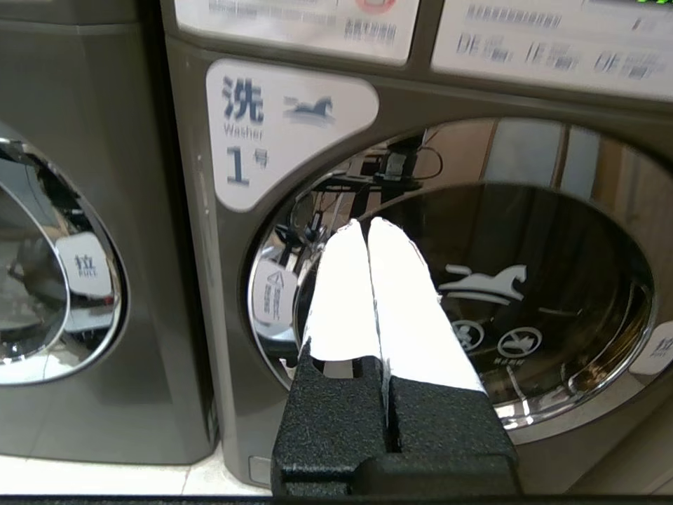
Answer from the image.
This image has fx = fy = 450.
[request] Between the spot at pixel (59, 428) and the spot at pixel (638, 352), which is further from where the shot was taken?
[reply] spot at pixel (59, 428)
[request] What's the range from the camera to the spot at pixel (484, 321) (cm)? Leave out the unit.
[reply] 54.5
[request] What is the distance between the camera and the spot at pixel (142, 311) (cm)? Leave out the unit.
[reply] 61.9
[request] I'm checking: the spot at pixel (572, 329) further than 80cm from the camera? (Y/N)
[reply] N
